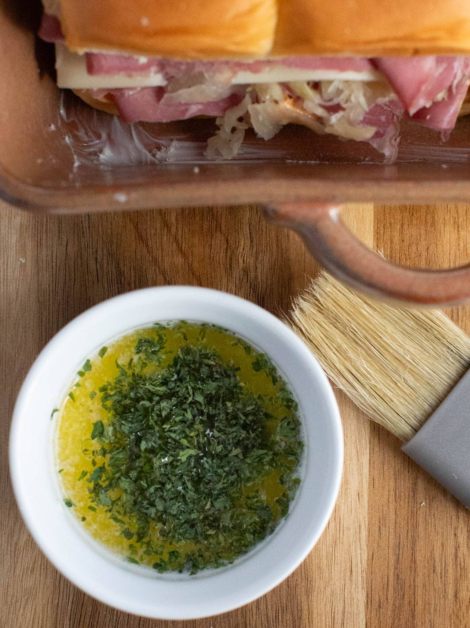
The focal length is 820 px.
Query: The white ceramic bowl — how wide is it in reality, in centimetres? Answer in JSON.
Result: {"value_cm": 8.9}
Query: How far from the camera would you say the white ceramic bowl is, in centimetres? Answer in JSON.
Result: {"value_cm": 22.4}
